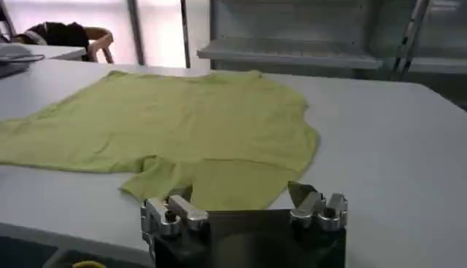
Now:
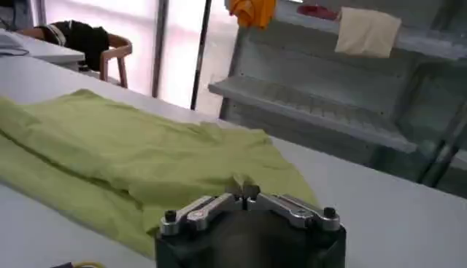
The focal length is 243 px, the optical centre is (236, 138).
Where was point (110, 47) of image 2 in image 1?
[90, 41]
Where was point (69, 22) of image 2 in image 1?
[44, 25]
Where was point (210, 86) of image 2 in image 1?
[198, 52]
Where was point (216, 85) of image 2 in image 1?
[203, 51]
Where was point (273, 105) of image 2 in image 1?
[257, 56]
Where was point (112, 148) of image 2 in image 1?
[161, 99]
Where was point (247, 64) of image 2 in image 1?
[225, 26]
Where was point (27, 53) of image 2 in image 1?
[44, 57]
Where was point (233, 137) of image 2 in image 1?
[236, 78]
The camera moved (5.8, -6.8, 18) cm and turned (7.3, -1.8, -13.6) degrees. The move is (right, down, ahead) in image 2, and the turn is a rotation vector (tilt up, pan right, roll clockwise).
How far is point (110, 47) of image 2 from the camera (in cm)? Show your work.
Match in image 1: (90, 41)
Lens distortion: small
Corrected for the turn = (90, 41) rotated by (-7.3, 1.8, 13.6) degrees = (128, 48)
Parallax in x = 128 - 110 = 18 px
Pixels from centre = 128 - 236 = -108 px
Depth = (focal length · move right - pixels from centre · move ahead) / parallax = (243 · 5.8 - (-108) · 18) / 18 = (1409.4 - (-1944)) / 18 = 3353.4 / 18 = 186.3 cm
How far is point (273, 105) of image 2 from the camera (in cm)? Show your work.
Match in image 1: (257, 56)
Lens distortion: small
Corrected for the turn = (257, 56) rotated by (-7.3, 1.8, 13.6) degrees = (278, 97)
Parallax in y = 97 - 105 = -8 px, too small to triangulate
Estimated depth ≈ 106.4 cm
